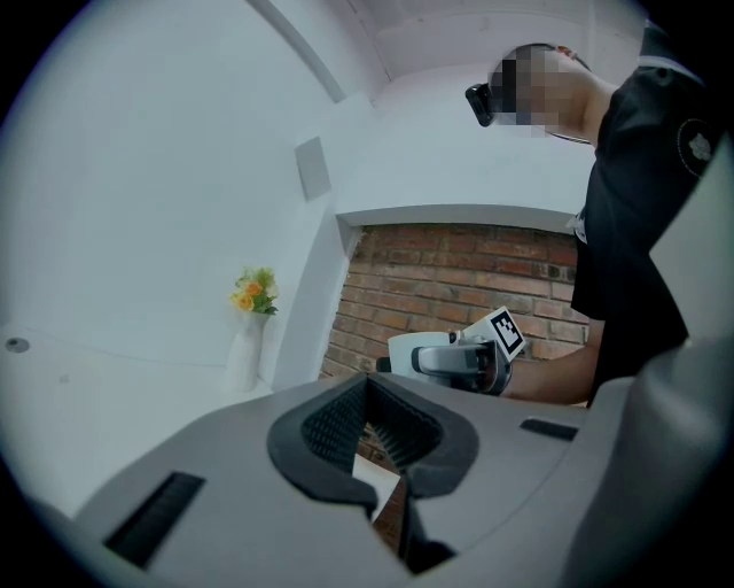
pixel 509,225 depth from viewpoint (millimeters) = 416
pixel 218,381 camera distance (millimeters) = 380
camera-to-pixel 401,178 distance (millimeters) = 478
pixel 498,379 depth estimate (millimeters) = 151
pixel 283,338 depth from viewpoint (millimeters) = 503
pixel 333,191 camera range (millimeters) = 575
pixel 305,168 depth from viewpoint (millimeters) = 561
